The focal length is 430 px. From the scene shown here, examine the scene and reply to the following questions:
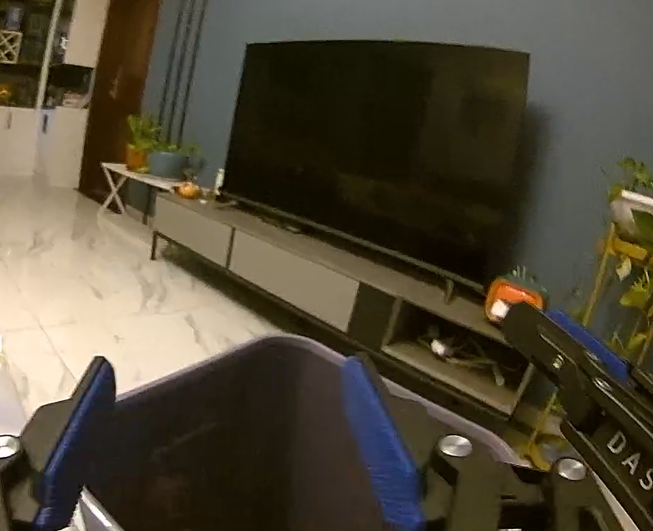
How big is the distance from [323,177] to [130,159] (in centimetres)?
142.1

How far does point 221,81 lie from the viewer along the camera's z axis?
2378mm

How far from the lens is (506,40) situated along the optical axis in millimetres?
1387

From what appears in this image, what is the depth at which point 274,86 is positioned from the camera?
6.260ft

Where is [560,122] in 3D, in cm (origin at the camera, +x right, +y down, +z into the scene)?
(87.2, -49.1, 132.7)

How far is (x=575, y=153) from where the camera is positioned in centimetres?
131.2

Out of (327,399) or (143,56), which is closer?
(327,399)

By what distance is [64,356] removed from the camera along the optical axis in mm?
1147

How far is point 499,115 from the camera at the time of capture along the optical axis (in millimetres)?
1313

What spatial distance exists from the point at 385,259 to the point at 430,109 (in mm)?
617

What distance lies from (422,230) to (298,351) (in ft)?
4.194

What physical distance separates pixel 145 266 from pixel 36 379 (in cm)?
116.2

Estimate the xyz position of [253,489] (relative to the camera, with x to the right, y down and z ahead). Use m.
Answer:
(-0.058, 0.205, 0.352)

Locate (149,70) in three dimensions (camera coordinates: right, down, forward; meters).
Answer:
(-1.308, -1.530, 2.872)

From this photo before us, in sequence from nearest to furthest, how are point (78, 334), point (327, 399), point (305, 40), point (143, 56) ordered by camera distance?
point (327, 399), point (78, 334), point (305, 40), point (143, 56)

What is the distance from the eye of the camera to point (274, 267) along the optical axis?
1.652m

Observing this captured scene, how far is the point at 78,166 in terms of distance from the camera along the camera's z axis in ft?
12.217

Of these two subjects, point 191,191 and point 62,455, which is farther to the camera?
point 191,191

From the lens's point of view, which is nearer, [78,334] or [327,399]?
[327,399]

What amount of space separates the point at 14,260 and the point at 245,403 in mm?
2023

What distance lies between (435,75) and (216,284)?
140.5cm

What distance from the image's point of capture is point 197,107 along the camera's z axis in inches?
99.57

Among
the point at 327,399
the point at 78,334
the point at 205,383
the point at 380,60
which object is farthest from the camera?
the point at 380,60
